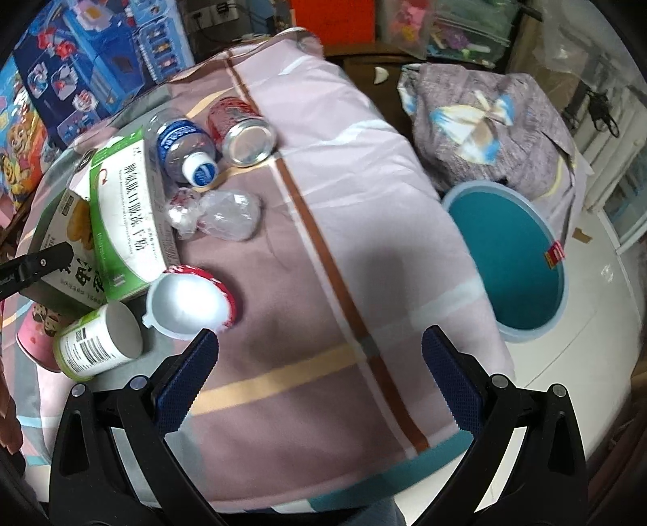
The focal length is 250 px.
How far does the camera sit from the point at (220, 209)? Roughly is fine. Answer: approx. 18 cm
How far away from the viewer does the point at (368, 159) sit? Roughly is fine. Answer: approx. 23 cm
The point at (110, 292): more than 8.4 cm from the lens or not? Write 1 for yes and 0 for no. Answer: 1
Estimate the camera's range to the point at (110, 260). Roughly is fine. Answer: approx. 16 cm
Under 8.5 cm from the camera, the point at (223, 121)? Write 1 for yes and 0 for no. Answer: 0
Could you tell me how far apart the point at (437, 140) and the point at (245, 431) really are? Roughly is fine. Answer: approx. 43 cm
